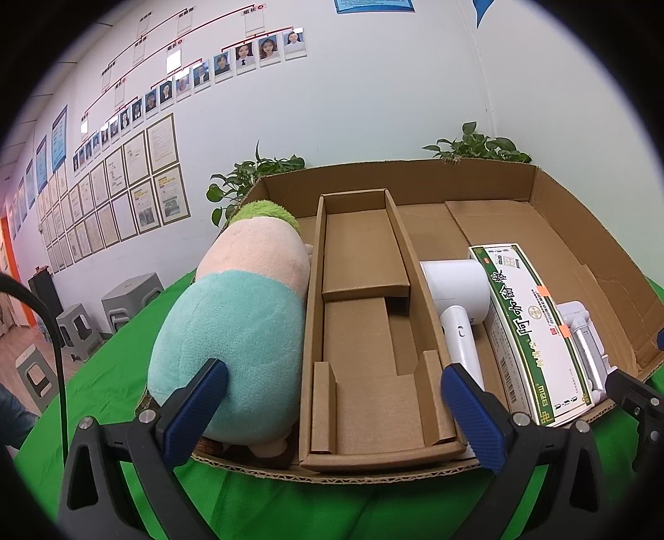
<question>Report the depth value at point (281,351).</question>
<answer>Approx. 0.130 metres</answer>
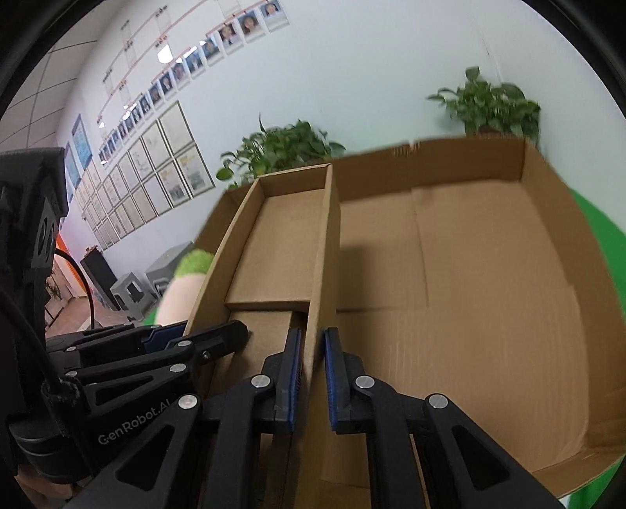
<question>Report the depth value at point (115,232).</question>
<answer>Approx. 2.049 metres</answer>
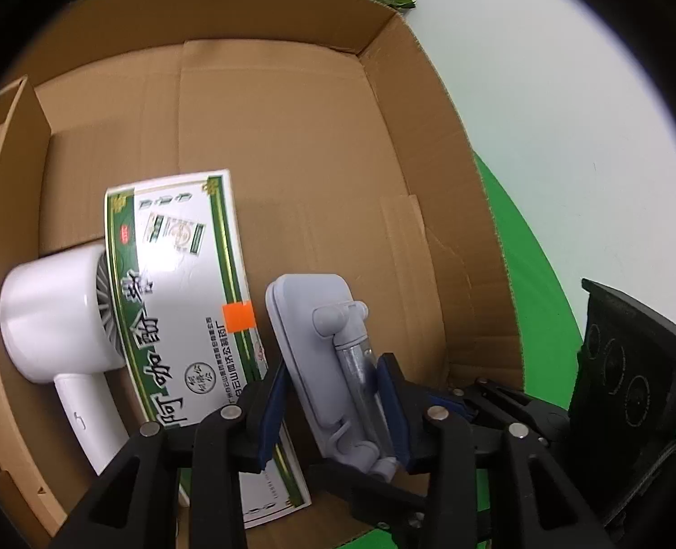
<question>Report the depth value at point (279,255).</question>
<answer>Approx. 0.163 metres</answer>
